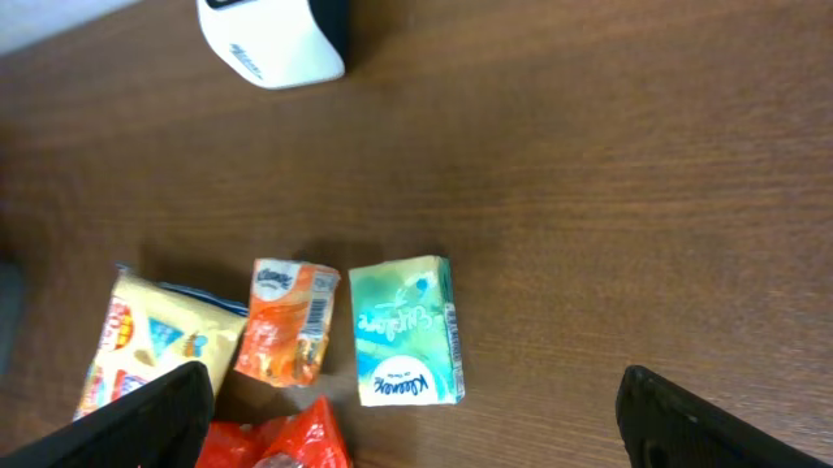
Quick check: is the snack bag at column 293, row 286 to the right of the end effector? Reply YES or NO. Answer: NO
In this photo, which way must the packet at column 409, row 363 travel vertically to reach the snack bag at column 293, row 286: up or down? Answer: up
Does forward motion of 23 centimetres put the gripper's fingertips on the far side of the point level with the snack bag at column 293, row 286? Reply YES or NO. Answer: YES
Moving the gripper 5 centimetres ahead, are its fingertips carried past the packet? Reply YES or NO. Answer: NO
